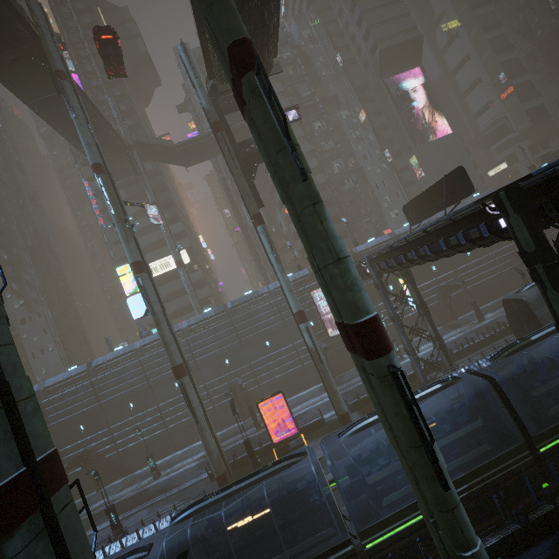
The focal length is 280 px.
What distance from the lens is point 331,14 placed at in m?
56.6

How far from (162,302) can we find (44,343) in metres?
38.5

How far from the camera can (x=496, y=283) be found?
125 feet

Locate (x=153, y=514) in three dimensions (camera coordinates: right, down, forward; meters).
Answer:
(-10.16, 18.88, 22.50)

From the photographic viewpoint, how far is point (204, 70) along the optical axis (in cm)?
5212

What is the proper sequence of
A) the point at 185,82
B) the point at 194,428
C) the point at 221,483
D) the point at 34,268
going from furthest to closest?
1. the point at 185,82
2. the point at 34,268
3. the point at 194,428
4. the point at 221,483

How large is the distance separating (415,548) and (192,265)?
4450cm

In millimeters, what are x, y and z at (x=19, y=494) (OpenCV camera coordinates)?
(-6675, 5531, 7180)

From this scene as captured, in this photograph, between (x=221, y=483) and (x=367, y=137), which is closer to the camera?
(x=221, y=483)

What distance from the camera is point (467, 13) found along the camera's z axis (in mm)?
62688

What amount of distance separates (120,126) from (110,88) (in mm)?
18891

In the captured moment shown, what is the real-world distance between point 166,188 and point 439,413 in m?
50.9

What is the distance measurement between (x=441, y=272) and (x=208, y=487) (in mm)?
36386

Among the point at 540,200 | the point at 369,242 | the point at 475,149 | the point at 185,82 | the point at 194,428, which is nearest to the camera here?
the point at 540,200

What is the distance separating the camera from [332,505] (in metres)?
12.8

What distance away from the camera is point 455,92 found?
228 ft

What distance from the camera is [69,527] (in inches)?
319

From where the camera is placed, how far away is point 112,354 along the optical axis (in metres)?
34.7

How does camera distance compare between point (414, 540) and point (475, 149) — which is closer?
point (414, 540)

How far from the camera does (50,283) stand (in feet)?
176

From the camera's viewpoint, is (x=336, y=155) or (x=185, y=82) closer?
(x=336, y=155)

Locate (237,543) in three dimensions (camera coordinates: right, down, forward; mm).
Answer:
(-1736, 10827, 11453)

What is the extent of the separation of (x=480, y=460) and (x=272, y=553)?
10087 mm
